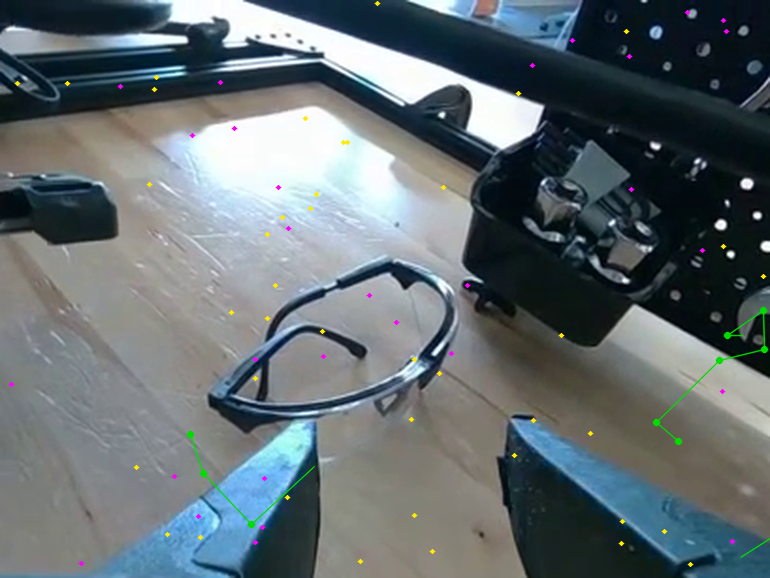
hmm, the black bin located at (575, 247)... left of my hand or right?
Right.
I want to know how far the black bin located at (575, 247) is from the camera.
About 27.9 cm.
